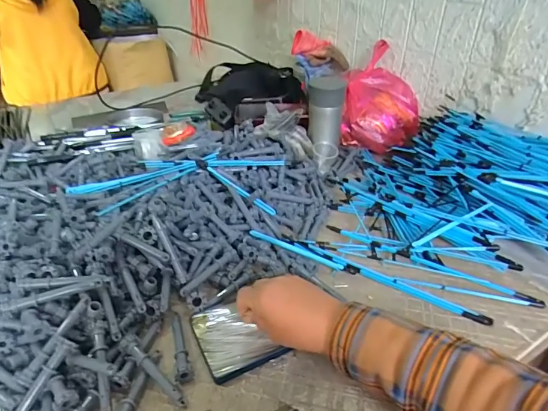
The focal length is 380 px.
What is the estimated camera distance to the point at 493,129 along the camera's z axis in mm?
663

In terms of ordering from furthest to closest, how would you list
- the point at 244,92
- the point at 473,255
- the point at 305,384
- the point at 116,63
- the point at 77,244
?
the point at 116,63 > the point at 244,92 > the point at 473,255 > the point at 77,244 > the point at 305,384

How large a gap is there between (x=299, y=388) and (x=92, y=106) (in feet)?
3.482

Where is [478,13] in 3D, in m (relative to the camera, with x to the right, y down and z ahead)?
(0.357, -0.335, 0.668)

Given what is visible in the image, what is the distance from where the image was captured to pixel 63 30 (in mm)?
1607

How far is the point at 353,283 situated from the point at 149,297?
26.6cm

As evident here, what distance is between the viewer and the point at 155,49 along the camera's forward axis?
6.494ft

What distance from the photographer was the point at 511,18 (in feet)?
2.051

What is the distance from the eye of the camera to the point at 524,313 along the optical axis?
46.8 cm

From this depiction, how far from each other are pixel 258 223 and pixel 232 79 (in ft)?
2.047

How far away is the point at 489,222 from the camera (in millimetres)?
574

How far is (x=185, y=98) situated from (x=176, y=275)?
790 mm

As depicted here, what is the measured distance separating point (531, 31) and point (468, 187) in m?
0.267

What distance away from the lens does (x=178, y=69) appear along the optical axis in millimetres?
2212

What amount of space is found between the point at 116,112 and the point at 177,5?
136.6 centimetres

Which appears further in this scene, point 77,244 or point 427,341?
point 77,244

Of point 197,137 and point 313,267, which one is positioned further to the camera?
point 197,137

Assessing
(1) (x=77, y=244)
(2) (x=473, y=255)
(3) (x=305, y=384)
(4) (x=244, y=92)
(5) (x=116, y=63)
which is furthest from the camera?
(5) (x=116, y=63)

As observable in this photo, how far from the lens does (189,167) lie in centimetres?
64.5

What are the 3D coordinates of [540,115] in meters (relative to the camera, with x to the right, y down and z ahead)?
(0.440, -0.148, 0.632)

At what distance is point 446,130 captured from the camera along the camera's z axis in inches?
27.05

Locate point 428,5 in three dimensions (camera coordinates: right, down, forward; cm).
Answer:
(30.1, -39.1, 74.7)

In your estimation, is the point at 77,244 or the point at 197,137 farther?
the point at 197,137
